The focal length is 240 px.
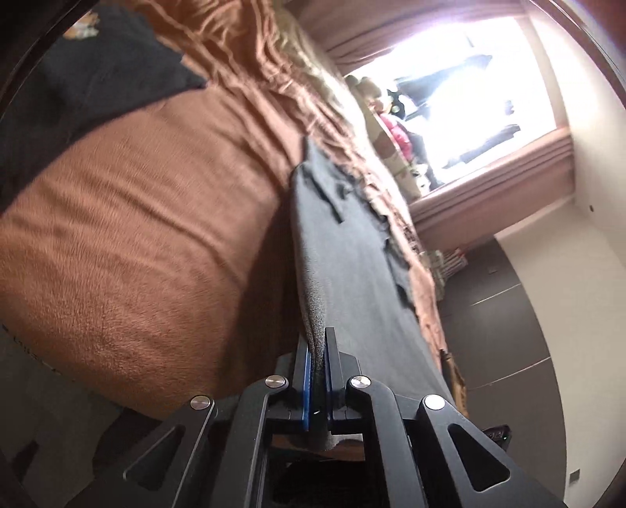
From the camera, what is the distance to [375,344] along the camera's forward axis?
1.188 feet

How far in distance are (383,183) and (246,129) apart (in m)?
0.901

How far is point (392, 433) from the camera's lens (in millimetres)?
53

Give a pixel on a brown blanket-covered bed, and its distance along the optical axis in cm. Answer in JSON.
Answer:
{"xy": [148, 242], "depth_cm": 14.0}

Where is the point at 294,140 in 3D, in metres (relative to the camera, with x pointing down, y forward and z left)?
(-0.293, 0.480, 0.044)

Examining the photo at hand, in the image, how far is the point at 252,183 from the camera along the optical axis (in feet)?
0.905

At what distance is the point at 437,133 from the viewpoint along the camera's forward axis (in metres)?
1.987

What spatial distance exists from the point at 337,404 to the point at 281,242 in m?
0.221

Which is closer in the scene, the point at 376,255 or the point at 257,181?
the point at 257,181

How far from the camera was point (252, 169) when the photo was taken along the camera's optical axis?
286 mm

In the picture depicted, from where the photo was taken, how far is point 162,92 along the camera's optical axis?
177mm

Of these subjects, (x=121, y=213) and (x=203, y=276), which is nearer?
(x=121, y=213)

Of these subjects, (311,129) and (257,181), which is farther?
(311,129)

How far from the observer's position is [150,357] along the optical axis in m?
0.112

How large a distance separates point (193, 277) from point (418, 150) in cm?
208.8

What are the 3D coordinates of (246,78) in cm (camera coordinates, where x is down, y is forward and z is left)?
(-46.0, 41.9, 16.0)

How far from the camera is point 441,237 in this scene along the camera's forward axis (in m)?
1.887

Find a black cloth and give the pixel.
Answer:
[90, 86]

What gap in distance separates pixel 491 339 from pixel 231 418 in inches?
77.62

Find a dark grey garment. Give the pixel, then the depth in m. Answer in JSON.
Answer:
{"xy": [351, 265], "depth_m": 0.411}
